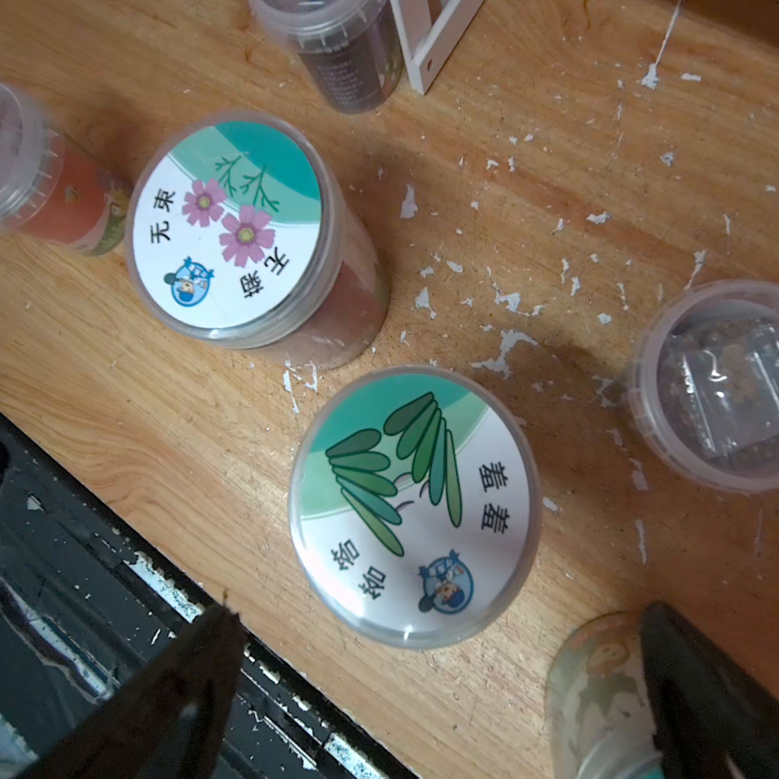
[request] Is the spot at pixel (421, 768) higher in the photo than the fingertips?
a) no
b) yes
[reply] a
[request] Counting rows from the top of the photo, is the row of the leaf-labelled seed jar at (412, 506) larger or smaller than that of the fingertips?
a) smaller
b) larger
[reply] a
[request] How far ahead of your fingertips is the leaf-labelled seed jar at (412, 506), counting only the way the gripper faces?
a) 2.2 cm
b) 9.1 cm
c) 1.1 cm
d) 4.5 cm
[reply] d
